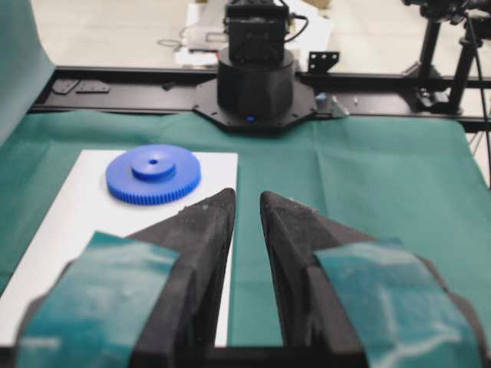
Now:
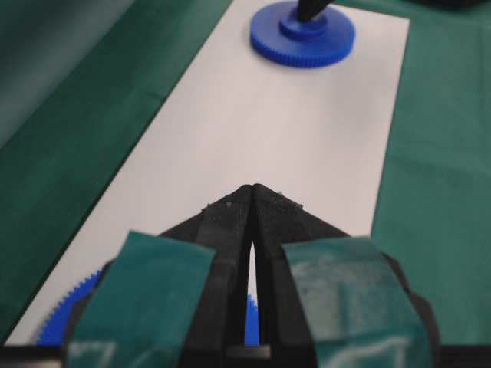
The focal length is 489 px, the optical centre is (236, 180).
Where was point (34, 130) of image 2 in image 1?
out of view
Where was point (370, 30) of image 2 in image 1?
[206, 166]
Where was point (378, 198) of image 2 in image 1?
[231, 326]
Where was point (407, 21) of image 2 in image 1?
[236, 154]
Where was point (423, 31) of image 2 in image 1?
[252, 160]
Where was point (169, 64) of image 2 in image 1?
[17, 234]
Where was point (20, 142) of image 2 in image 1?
out of view
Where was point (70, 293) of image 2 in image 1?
out of view
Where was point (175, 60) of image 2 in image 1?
[22, 229]
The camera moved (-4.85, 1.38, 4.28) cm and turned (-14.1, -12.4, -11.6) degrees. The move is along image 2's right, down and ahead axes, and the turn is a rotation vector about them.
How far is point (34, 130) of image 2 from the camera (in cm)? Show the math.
Match in image 1: out of view, so can't triangulate
Depth ≈ 51.7 cm
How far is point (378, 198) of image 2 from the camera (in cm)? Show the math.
Match in image 1: (231, 326)
Lens distortion: small
Without the rotation = (231, 326) rotated by (14.1, 12.4, 11.6) degrees = (319, 210)
Shift in x = 319 − 378 = -59 px
Pixels from centre = 319 − 236 = 83 px
Depth = (focal length × move right − pixels from centre × move ahead) ÷ shift = (489 × (-4.85) − 83 × 4.28) ÷ (-59) = (-2371.65 − 355.24) ÷ (-59) = -2726.89 ÷ (-59) = 46.2 cm
